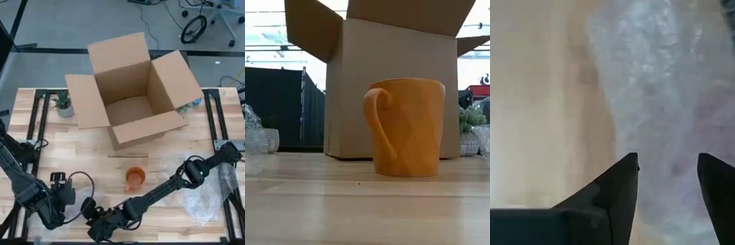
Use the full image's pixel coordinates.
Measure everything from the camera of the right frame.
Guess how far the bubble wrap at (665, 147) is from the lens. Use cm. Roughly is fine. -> Approx. 23 cm
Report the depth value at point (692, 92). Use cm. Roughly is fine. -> Approx. 22 cm
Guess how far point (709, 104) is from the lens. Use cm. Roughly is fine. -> Approx. 22 cm
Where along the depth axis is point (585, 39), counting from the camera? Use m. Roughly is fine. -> Approx. 0.24 m
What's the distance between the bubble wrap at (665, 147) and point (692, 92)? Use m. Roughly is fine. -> Approx. 0.07 m
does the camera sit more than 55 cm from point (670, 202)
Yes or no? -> No
